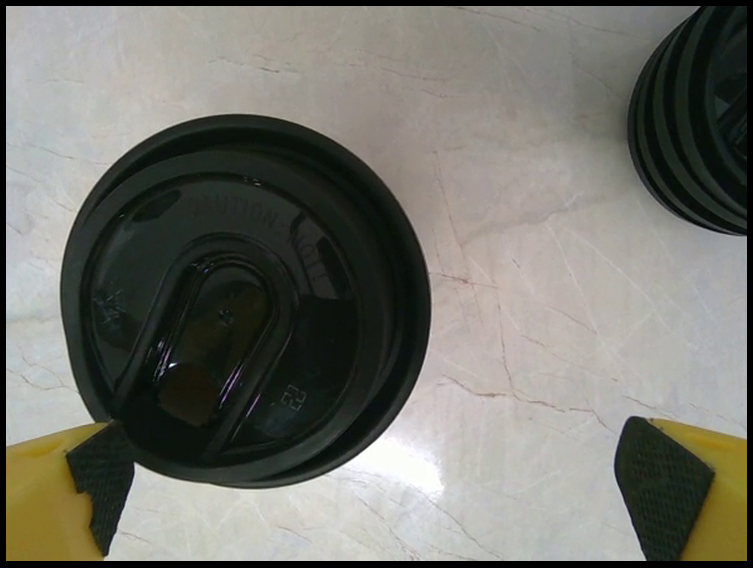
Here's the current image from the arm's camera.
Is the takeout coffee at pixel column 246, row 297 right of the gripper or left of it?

Aligning the TCP with the takeout coffee at pixel column 246, row 297 requires a shift to the left.

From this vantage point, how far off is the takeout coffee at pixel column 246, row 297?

The takeout coffee at pixel column 246, row 297 lies at roughly 4.0 in from the camera.

